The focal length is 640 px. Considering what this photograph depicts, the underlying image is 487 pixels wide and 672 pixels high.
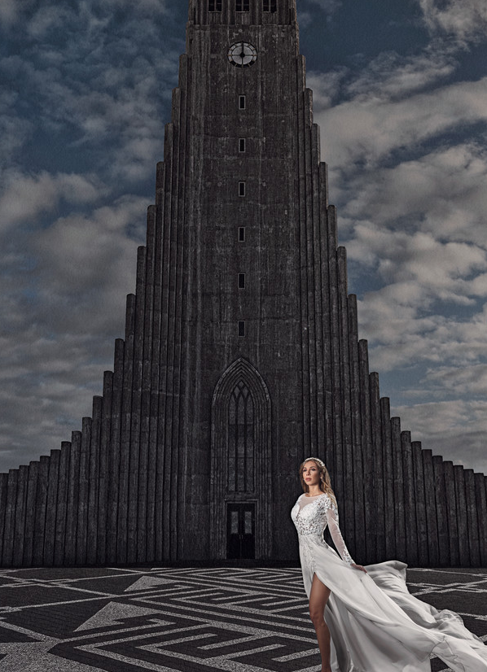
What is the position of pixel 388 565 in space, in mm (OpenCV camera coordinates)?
(1938, 3074, 8701)

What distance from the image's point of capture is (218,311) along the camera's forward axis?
3049cm

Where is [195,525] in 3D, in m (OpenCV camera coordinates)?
(-2.10, 8.35, 28.50)

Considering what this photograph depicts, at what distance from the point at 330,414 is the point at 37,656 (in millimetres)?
20939

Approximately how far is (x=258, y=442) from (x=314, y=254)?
9.35 meters

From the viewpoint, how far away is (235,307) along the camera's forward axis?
30546 millimetres

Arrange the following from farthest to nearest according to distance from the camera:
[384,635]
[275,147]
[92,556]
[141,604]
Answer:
[275,147] > [92,556] > [141,604] > [384,635]

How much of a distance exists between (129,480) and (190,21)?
959 inches

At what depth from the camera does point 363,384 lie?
29018mm

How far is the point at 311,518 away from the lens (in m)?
7.60

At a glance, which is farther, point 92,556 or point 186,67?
point 186,67

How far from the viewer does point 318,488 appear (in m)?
7.71

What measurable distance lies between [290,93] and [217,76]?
13.2ft

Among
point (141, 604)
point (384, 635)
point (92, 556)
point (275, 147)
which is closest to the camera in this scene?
point (384, 635)

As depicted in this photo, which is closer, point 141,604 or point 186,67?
point 141,604

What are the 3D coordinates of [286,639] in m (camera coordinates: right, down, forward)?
(0.69, 4.87, 10.46)

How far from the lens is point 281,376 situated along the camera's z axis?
29839 millimetres

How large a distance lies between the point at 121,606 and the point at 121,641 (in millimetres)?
4341

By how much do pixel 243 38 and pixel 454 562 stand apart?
92.1 feet

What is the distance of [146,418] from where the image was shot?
2875 cm

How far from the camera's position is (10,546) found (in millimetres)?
27393

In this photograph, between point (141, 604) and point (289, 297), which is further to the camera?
point (289, 297)

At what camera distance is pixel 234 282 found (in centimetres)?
3082
